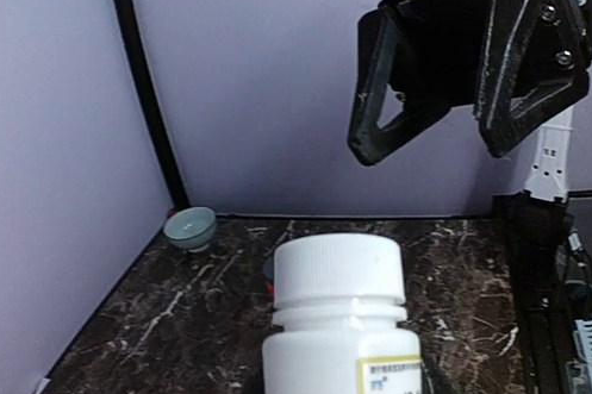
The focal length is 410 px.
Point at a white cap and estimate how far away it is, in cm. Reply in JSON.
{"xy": [321, 266], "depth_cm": 7.8}
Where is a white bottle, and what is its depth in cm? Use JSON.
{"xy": [342, 368], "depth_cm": 6.7}
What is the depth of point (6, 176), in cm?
49.3
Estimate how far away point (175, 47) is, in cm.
78.4
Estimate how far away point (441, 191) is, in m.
0.81
